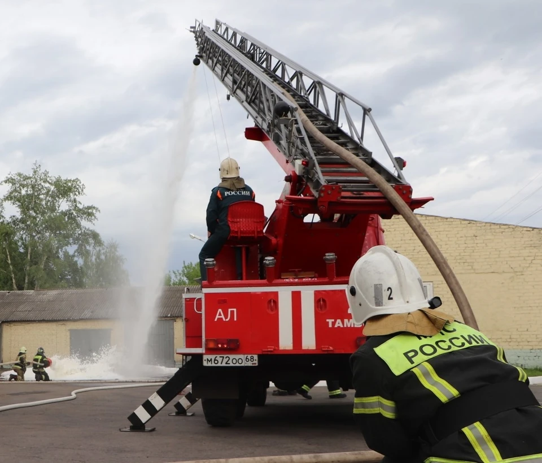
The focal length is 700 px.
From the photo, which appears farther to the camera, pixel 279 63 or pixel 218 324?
pixel 279 63

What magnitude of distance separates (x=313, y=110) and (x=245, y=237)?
285 cm

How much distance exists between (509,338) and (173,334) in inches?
692

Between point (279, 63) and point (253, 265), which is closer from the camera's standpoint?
point (253, 265)

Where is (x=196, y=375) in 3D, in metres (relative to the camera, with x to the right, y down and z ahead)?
(-0.80, 1.55, 7.59)

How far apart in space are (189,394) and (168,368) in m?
20.6

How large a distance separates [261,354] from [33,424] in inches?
125

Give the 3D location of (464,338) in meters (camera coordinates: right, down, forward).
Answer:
(0.66, 0.37, 2.39)

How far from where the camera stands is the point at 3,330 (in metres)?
36.0

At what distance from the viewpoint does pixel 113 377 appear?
24641mm

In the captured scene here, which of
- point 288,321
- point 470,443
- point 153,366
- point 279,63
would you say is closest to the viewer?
point 470,443

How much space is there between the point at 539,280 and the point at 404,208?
56.7 ft

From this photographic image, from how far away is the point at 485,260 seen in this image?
2242cm

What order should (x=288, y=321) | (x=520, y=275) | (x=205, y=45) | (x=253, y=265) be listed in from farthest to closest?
(x=520, y=275) → (x=205, y=45) → (x=253, y=265) → (x=288, y=321)

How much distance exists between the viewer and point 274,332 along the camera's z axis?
716 cm

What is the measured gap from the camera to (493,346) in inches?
95.1

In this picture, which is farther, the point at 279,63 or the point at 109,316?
the point at 109,316

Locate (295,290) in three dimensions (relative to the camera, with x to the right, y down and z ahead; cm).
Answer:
(25, 60, 721)

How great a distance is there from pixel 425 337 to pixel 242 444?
16.1 ft

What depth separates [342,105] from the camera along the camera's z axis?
909cm

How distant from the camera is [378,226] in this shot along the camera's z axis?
8.49 meters

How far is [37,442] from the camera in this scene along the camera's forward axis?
23.0 feet

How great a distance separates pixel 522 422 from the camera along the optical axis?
2164 mm
